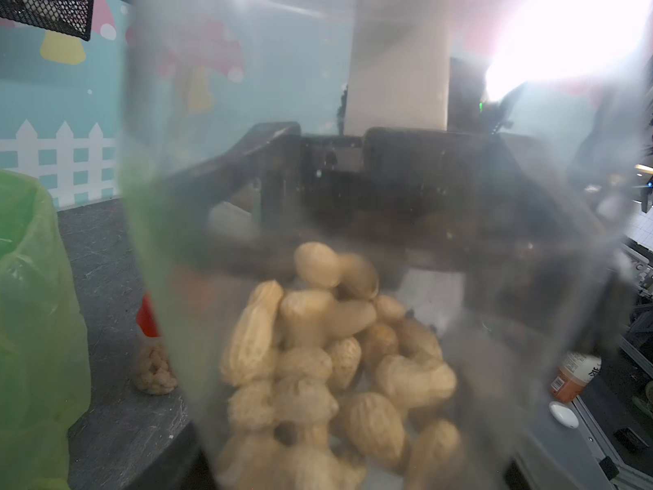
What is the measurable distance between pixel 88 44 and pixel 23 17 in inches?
10.69

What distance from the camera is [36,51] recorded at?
1.677ft

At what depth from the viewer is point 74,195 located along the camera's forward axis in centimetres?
65.2

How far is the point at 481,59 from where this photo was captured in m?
0.101

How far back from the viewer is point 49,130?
0.566 m

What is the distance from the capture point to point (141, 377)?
0.373 m

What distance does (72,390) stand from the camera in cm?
23.7

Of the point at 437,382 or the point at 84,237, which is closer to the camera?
the point at 437,382

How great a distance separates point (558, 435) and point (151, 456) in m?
0.730

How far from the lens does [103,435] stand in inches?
12.95

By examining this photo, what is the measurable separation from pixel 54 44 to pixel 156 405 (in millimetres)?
617

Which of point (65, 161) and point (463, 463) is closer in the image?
point (463, 463)

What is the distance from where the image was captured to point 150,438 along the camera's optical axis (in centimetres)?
33.9

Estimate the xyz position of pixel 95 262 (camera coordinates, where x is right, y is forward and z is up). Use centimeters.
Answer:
(-40.9, 52.5, -2.9)

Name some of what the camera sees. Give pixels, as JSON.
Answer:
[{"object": "moldy peanuts", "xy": [326, 361]}]

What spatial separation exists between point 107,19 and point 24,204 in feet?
1.958

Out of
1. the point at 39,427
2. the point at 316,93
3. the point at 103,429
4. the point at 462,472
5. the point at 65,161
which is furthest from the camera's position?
the point at 65,161

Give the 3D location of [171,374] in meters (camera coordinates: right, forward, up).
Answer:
(-0.201, 0.382, -0.158)
